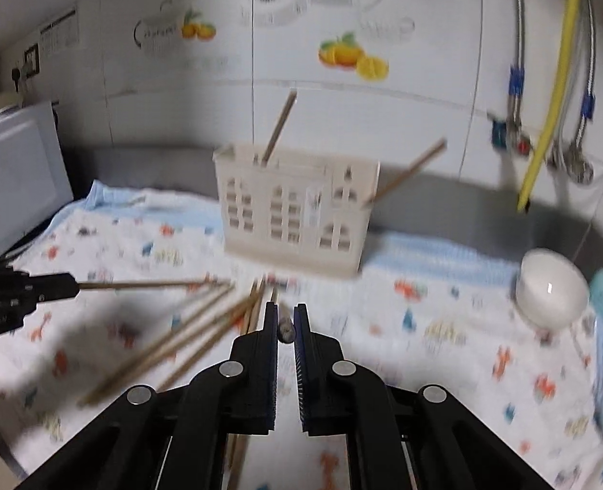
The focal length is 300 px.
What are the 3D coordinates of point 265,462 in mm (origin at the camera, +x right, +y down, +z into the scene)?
(-26, 177, 191)

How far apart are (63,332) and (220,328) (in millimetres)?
206

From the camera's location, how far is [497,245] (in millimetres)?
421

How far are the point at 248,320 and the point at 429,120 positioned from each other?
36.0cm

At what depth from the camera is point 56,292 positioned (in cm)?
17.3

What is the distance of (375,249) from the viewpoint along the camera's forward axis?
1.418 ft

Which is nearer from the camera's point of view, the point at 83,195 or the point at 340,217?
the point at 340,217

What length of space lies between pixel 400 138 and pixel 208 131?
30.9cm

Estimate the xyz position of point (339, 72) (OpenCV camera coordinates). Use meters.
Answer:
(0.057, -0.240, 0.361)

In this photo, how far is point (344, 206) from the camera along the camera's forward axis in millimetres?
320

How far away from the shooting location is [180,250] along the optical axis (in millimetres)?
411

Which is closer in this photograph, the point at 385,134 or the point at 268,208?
the point at 268,208

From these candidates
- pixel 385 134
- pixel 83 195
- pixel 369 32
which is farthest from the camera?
pixel 83 195

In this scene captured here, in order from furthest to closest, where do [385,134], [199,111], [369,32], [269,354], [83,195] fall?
[83,195], [199,111], [385,134], [369,32], [269,354]

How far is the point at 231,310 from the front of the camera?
1.057ft

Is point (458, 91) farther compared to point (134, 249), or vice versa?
point (134, 249)

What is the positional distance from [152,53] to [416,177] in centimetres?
48.3

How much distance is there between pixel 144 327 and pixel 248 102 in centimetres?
35.2

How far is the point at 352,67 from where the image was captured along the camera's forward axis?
353 millimetres

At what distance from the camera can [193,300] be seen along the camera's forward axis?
0.332m

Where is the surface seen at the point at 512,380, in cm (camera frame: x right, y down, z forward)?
(24.1, 15.2, 24.4)

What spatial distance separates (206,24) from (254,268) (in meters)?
0.384

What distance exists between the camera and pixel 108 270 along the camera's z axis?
14.25 inches
